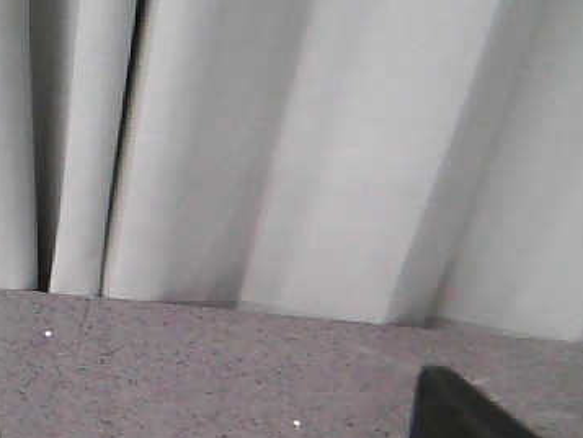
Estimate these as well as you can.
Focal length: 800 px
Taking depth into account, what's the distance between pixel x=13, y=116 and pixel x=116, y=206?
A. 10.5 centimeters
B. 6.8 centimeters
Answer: A
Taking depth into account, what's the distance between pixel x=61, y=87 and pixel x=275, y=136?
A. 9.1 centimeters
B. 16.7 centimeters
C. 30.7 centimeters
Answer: B
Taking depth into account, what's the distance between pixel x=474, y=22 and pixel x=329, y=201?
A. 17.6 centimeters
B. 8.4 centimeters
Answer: A
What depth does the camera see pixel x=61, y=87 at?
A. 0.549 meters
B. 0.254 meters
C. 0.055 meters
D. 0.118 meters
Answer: A
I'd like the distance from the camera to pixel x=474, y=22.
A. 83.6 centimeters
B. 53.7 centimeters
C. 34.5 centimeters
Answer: B
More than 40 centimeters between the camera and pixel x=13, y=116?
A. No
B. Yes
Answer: B
